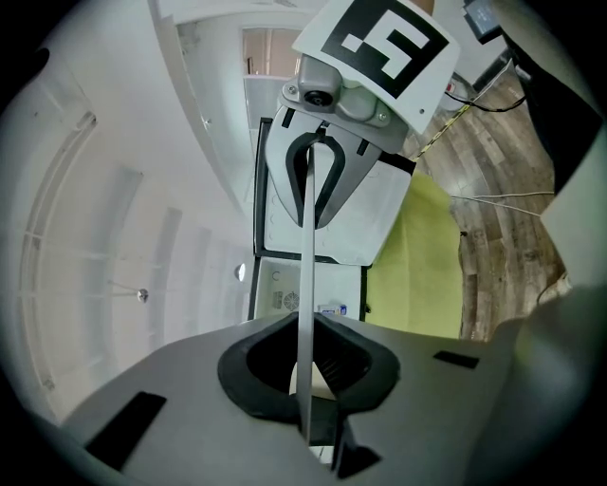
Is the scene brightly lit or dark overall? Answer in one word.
Bright

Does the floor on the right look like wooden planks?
Yes, the floor there has a wood-plank look.

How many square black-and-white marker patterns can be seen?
There is one black-and-white marker pattern.

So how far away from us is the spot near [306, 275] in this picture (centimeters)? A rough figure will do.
11 cm

